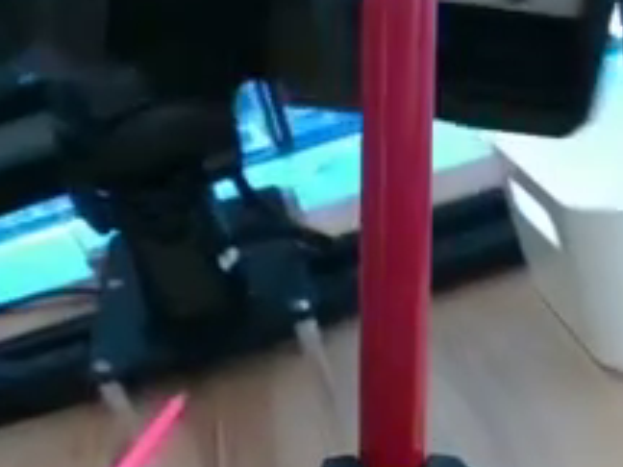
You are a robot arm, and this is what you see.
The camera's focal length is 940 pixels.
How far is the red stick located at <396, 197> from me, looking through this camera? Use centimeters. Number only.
9
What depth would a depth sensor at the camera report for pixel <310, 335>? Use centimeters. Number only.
48
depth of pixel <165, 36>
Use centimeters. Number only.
17
